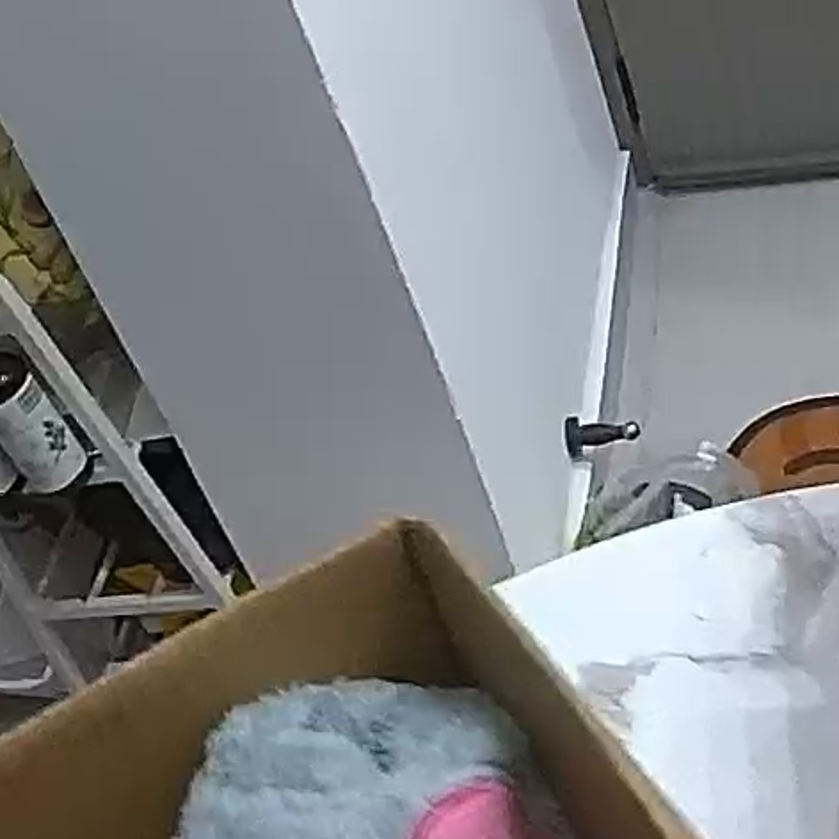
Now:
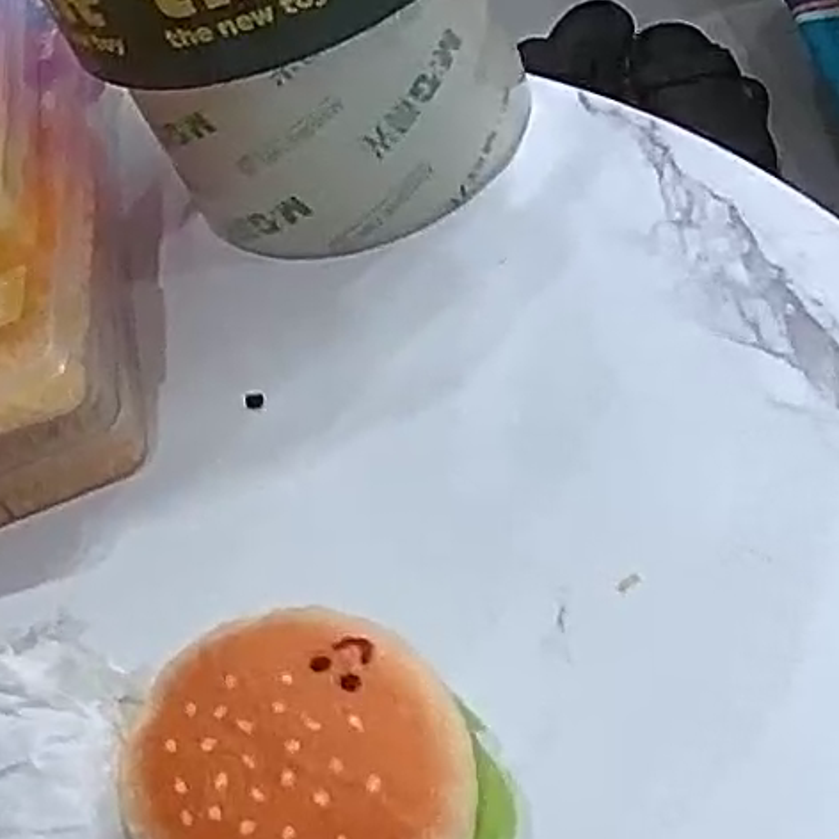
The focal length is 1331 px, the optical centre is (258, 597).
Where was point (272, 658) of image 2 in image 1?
out of view
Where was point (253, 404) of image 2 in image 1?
out of view
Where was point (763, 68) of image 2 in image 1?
out of view
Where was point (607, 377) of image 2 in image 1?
out of view
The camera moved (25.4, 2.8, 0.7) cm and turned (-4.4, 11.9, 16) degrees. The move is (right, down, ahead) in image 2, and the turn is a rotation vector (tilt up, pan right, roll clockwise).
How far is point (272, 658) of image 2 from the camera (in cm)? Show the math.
Same point in image 1: out of view, so can't triangulate
Estimated depth: about 19.5 cm
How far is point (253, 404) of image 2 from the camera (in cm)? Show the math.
Same point in image 1: out of view, so can't triangulate
Estimated depth: about 26.8 cm
